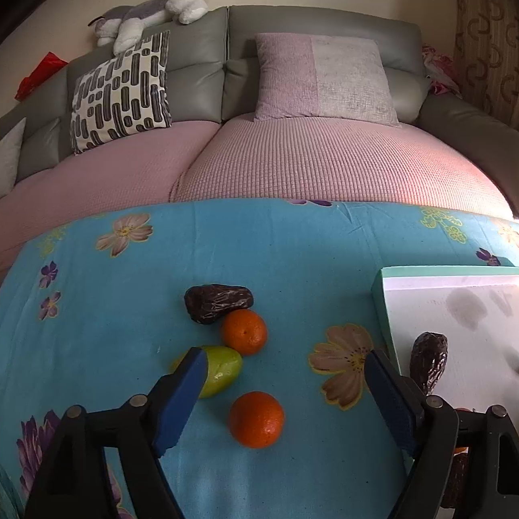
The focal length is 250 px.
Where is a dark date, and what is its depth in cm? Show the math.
Position in the image: (218, 303)
Edge pixels: (186, 307), (253, 298)
Size in pixels = sqrt((253 - 186)^2 + (307 - 298)^2) = 68 px
Real size: about 5.6 cm
Depth = focal length * real size / size in pixels = 250 * 5.6 / 68 = 20.6 cm
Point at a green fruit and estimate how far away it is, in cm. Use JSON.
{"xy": [221, 370], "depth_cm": 15.8}
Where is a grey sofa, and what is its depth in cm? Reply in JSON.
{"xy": [241, 80], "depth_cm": 60.8}
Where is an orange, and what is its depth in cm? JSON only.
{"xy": [256, 419], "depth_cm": 13.3}
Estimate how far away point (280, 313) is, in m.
0.214
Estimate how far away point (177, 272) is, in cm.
23.7
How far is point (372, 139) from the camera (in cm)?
44.3
